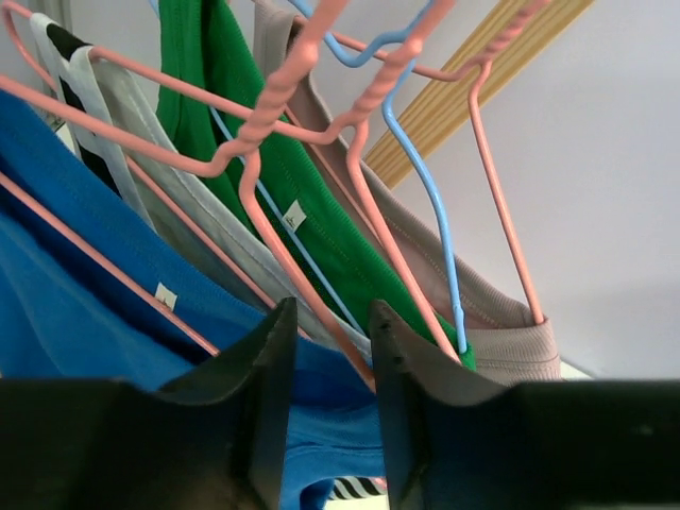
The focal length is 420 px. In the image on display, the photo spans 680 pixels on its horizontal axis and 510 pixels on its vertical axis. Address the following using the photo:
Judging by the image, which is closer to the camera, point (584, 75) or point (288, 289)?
point (288, 289)

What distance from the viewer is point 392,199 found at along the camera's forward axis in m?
0.263

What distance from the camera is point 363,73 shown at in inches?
18.46

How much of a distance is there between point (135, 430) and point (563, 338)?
2.951ft

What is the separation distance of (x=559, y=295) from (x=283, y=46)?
629 mm

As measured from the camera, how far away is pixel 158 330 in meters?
0.215

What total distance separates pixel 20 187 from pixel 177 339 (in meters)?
0.100

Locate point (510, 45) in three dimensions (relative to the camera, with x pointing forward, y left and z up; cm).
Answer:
(30.5, -12.6, 15.9)

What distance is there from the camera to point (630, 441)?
32mm

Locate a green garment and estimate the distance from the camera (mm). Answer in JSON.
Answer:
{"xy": [236, 72], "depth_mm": 224}

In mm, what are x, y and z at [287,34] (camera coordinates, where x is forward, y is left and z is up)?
(261, 34, 143)

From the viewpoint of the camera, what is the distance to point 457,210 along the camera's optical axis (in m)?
0.604

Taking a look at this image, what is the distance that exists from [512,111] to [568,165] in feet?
0.340

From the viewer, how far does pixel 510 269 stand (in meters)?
0.678

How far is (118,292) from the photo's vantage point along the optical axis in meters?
0.208

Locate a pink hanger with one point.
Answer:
(266, 112)

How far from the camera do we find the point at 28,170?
0.182m

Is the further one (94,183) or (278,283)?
(278,283)

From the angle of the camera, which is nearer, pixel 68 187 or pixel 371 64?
pixel 68 187
